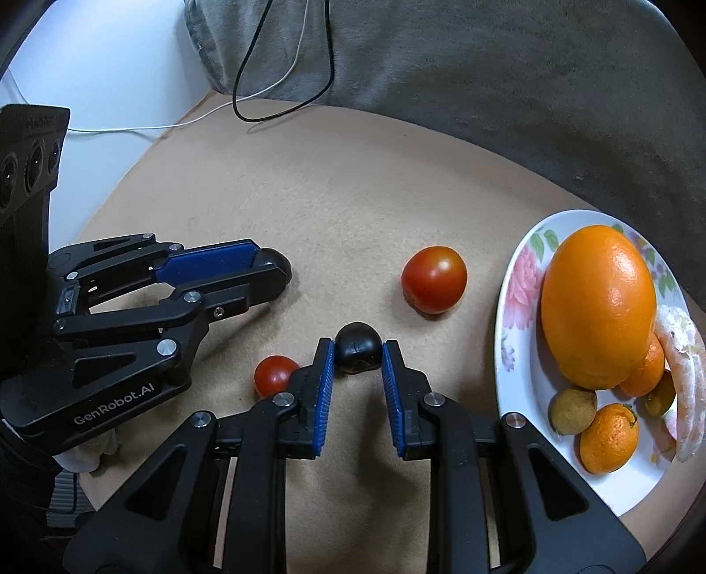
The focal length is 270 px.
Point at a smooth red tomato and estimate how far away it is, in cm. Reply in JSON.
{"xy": [433, 285], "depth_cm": 11.7}
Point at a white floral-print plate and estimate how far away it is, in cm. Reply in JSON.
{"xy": [521, 283], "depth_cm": 11.0}
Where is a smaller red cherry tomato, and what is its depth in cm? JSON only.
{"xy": [275, 375], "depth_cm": 10.8}
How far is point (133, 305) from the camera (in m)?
0.155
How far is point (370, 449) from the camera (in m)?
0.106
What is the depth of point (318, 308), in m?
0.142
